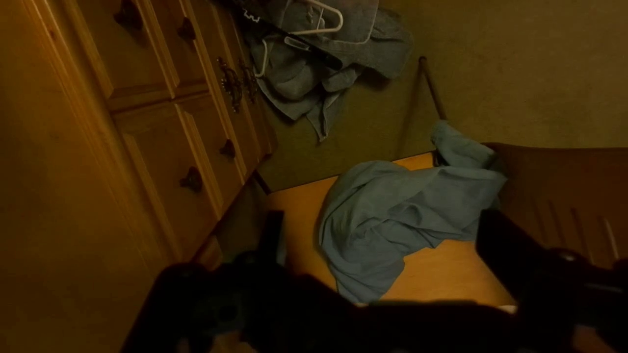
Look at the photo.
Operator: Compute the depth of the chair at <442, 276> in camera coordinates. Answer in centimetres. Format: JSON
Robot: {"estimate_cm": 73.4}
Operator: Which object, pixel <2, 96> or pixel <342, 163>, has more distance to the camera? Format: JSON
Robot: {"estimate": "pixel <342, 163>"}
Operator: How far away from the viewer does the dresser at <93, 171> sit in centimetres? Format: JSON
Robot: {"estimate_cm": 31.1}
